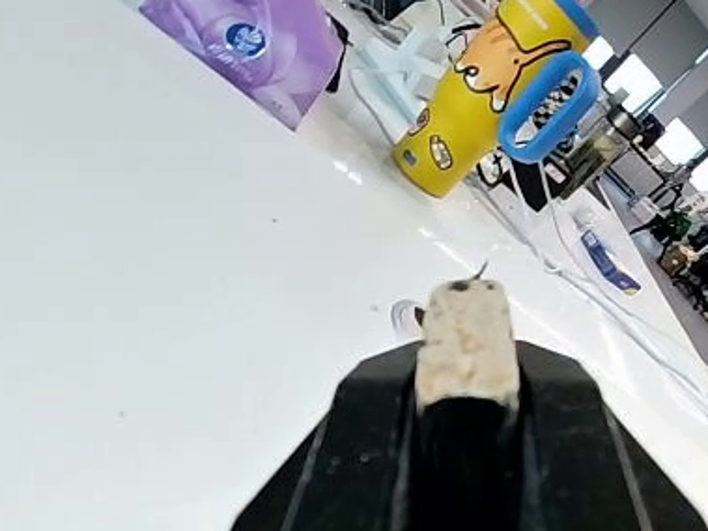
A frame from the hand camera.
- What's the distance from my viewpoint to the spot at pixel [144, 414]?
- About 20 centimetres.
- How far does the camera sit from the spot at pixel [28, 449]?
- About 17 centimetres.
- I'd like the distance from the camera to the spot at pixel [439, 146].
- About 54 centimetres.
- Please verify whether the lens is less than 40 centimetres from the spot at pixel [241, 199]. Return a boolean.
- True
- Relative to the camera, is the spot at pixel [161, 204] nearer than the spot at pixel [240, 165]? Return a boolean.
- True
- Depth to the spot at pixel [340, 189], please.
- About 43 centimetres.
